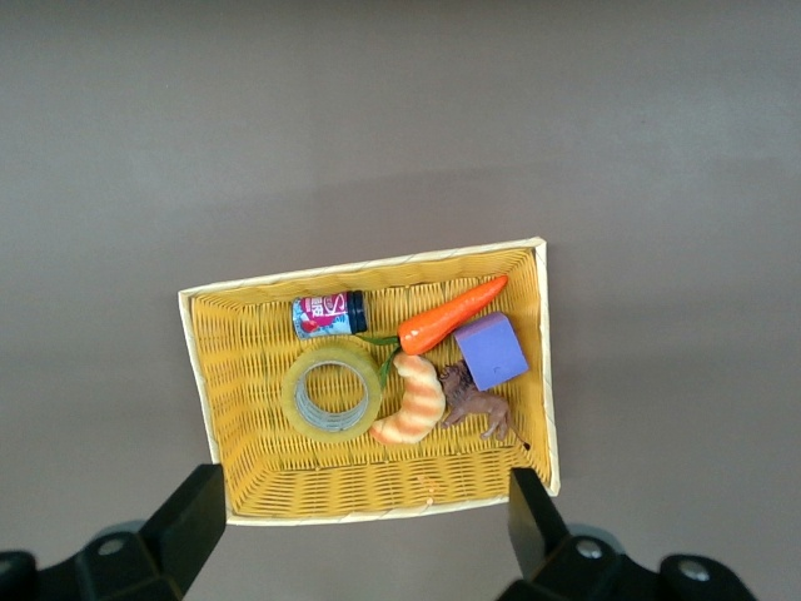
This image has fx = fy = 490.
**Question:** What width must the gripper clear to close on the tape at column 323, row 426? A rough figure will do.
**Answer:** 11cm

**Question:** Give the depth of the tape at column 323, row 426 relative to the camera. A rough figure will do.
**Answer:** 55cm

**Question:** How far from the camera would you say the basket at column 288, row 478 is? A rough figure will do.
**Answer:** 60cm

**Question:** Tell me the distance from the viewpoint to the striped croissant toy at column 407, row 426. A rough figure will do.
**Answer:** 56cm

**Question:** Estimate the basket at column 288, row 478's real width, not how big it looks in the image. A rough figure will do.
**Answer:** 38cm

